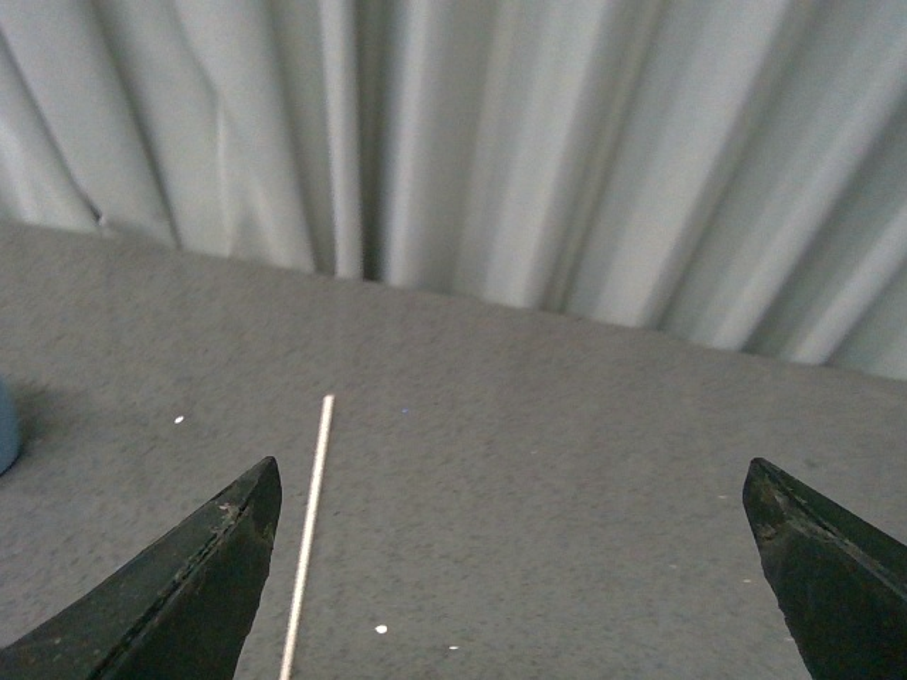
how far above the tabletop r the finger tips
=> The drop is 28.9 centimeters.
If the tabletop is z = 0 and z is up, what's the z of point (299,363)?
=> It's 0.0 centimeters up.
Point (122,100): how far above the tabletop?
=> It's 15.8 centimeters up.
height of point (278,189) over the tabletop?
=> Its height is 9.5 centimeters.
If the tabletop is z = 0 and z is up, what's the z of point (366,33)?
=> It's 24.3 centimeters up.
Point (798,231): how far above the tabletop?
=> Its height is 14.7 centimeters.
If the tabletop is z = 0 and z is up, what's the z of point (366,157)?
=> Its height is 12.9 centimeters.
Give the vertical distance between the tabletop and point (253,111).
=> Its height is 17.4 centimeters.
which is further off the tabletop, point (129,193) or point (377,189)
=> It's point (377,189).
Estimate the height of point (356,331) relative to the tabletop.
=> It's 0.0 centimeters up.
